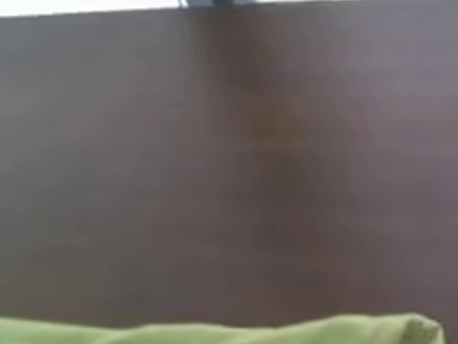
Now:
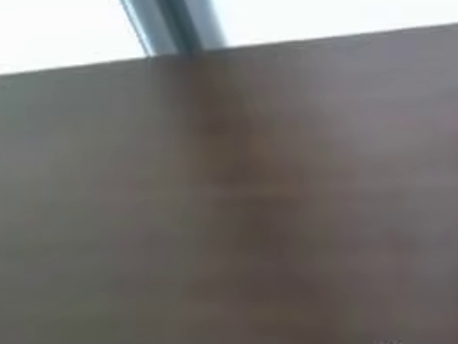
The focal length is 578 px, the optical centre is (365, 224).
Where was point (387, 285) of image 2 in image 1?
[410, 246]
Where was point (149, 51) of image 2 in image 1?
[181, 0]
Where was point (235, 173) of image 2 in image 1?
[263, 129]
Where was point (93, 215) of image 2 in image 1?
[123, 161]
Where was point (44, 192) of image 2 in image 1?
[74, 136]
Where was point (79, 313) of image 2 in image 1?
[109, 255]
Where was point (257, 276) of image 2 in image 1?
[283, 230]
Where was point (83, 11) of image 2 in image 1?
out of view
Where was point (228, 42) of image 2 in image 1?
out of view
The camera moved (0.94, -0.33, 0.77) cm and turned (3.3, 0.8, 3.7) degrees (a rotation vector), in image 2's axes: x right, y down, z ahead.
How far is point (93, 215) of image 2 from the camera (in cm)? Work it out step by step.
Same point in image 1: (123, 161)
Lens distortion: small
With the camera's turn undone = (123, 161) rotated by (-3.3, -0.8, -3.7) degrees = (112, 210)
Parallax in x = 112 - 93 = 19 px
Pixels from centre = 112 - 365 = -253 px
Depth = (focal length × move right - pixels from centre × move ahead) / parallax = (578 × 0.94 - (-253) × 0.77) / 19 = (543.32 - (-194.81)) / 19 = 738.13 / 19 = 38.8 cm
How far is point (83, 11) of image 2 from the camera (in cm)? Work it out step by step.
Same point in image 1: out of view, so can't triangulate
Depth by eye ≈ 69.7 cm
